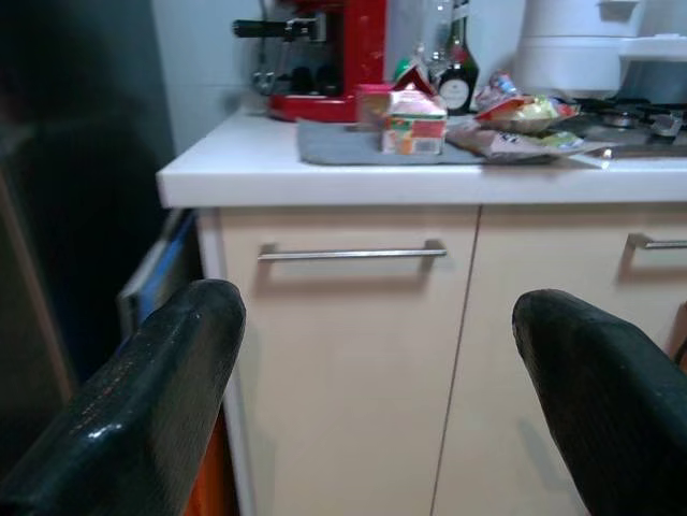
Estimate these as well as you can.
Operator: how far apart the red coffee machine @ (323,59) and the small carton @ (412,116)
Options: 451 mm | 868 mm
Robot: 451 mm
Operator: Looking at this photo, what's the depth of the surface at (524,333)?
Options: 98 mm | 198 mm
Robot: 98 mm
Operator: Any idea how far the surface at (429,313) is from the surface at (412,76)?
Options: 281 mm | 168 mm
Robot: 281 mm
Operator: What margin of depth does the surface at (267,406) have over the surface at (412,76)?
Options: 127 mm | 88 mm
Robot: 127 mm
Operator: For this photo, is the small carton @ (412,116) or the red coffee machine @ (323,59) closer to the camera?
Options: the small carton | the red coffee machine
Robot: the small carton
Operator: How do the surface at (596,18) and the surface at (429,313) compare, which is closer to the camera?
Options: the surface at (596,18) | the surface at (429,313)
Robot: the surface at (429,313)
Operator: How far does the surface at (636,160) lie from the point of view of this shot?
Options: 519 mm | 249 mm
Robot: 519 mm
Operator: Give me the depth of the surface at (565,97).
Options: 778 mm | 468 mm
Robot: 778 mm
